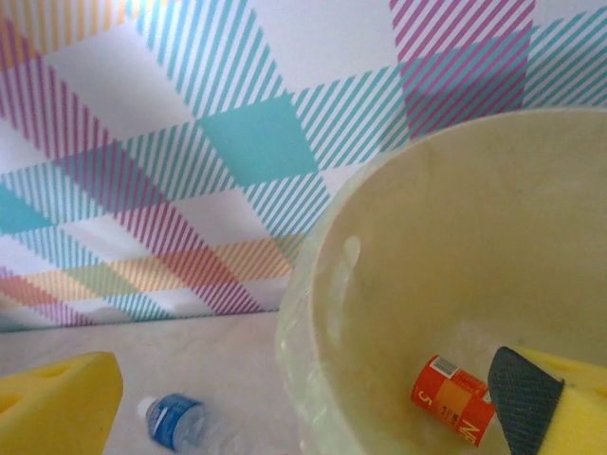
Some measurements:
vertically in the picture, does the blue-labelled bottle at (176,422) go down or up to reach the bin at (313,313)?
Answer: up
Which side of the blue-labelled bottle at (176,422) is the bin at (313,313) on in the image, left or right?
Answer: right
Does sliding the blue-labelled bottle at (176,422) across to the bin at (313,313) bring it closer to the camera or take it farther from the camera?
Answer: closer
